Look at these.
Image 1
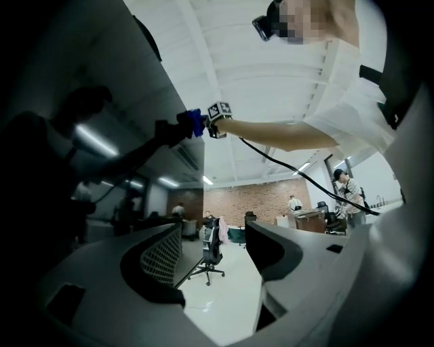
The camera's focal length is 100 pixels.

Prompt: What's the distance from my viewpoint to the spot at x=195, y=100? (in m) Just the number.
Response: 1.43

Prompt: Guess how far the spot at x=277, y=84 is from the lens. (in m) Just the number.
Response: 1.13

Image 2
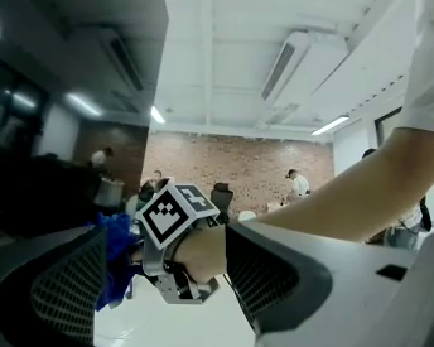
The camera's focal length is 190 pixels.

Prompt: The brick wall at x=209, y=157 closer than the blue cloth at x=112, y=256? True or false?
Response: false

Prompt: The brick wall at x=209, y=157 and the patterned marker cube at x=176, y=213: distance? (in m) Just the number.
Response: 4.53

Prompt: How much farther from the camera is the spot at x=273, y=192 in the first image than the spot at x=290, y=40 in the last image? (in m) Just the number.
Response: 2.52

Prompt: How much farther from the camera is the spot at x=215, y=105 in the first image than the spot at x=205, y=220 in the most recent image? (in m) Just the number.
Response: 0.09

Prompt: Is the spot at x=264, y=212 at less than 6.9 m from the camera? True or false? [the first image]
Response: true

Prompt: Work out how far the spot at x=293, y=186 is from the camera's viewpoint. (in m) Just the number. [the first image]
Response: 4.06

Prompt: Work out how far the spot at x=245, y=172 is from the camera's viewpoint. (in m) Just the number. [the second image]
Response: 4.75

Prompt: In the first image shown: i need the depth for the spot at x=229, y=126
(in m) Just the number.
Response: 0.38

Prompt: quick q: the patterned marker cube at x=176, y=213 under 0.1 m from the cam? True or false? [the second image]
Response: false

